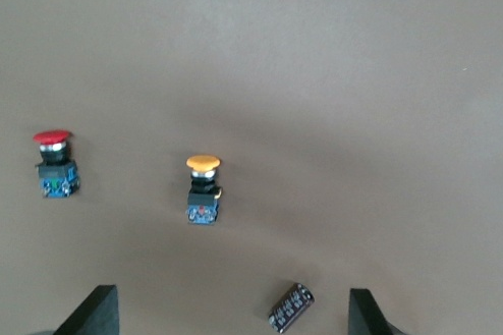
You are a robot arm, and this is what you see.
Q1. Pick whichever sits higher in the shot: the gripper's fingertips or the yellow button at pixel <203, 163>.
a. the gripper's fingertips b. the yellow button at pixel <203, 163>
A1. b

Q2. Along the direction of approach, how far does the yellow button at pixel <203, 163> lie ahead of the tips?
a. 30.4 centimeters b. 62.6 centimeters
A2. a

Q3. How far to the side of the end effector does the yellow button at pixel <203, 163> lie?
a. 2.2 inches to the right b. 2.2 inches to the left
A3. b

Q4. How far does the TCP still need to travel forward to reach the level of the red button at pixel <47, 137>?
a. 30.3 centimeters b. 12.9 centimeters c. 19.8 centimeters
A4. a

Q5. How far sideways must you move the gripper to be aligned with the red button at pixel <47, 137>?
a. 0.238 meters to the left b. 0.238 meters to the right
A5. a

